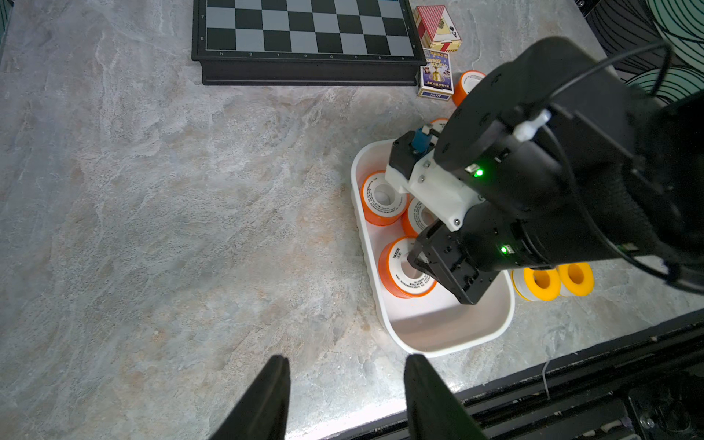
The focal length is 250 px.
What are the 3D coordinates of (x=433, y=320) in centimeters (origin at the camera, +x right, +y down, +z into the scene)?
(11.3, 12.0, 32.5)

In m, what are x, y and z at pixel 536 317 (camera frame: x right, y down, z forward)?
(0.267, 0.125, 0.349)

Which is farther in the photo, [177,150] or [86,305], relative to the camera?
[177,150]

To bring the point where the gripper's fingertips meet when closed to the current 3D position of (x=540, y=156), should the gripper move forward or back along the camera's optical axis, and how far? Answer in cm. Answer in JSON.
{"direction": "forward", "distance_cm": 3.3}

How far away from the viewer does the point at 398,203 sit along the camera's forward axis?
13.42 inches

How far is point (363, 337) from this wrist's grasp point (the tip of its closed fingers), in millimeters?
229

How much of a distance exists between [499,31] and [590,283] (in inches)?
19.30

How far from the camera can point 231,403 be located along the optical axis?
0.270m

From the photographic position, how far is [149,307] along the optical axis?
284mm

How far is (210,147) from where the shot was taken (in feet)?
1.149

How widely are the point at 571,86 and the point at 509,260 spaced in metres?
0.122

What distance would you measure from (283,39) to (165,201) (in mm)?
282

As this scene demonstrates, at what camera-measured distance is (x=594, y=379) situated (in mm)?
341

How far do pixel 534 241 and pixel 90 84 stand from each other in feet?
1.857

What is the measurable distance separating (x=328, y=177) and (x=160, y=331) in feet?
0.884

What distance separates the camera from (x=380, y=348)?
30.7cm

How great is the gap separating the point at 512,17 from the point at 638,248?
0.636 metres

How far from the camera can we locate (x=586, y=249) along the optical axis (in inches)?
5.73

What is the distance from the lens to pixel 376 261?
337 mm

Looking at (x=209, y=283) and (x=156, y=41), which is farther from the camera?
(x=156, y=41)

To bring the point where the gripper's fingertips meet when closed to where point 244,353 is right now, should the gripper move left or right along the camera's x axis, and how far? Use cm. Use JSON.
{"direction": "left", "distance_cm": 12.0}

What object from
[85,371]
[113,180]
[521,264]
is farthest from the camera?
[113,180]

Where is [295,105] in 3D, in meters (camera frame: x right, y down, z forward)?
(-0.083, -0.176, 0.392)

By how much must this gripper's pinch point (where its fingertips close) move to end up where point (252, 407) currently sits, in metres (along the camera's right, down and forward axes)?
(-0.026, -0.003, -0.028)

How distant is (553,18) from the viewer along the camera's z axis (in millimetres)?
560

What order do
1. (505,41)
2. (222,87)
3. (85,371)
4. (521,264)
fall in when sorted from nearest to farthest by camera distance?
(521,264), (85,371), (222,87), (505,41)

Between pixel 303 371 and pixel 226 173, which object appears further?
pixel 226 173
